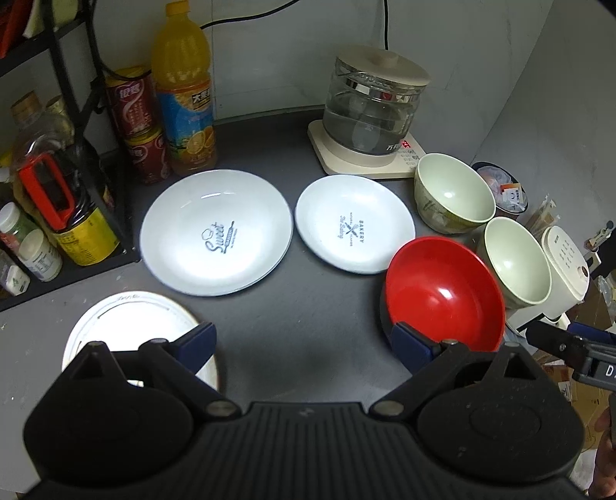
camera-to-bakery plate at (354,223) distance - 420 mm.
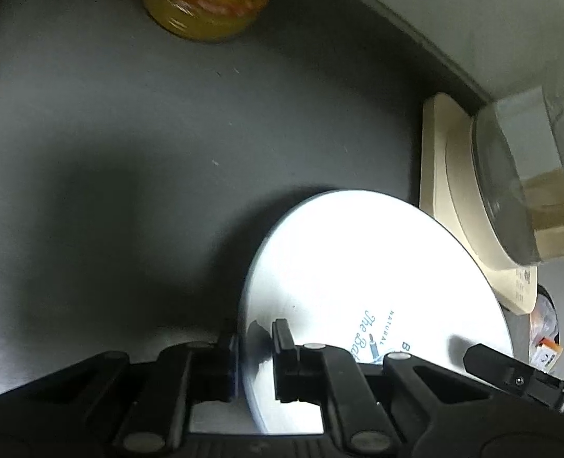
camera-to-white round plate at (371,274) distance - 199 mm.
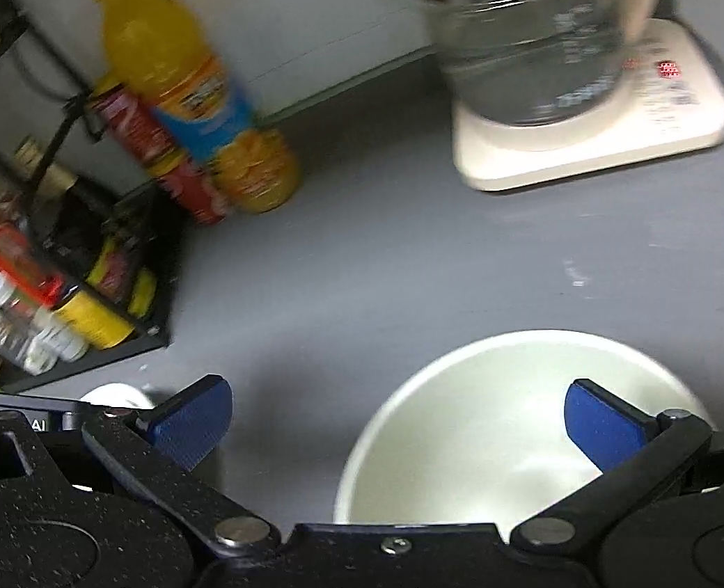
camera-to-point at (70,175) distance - 464 mm.
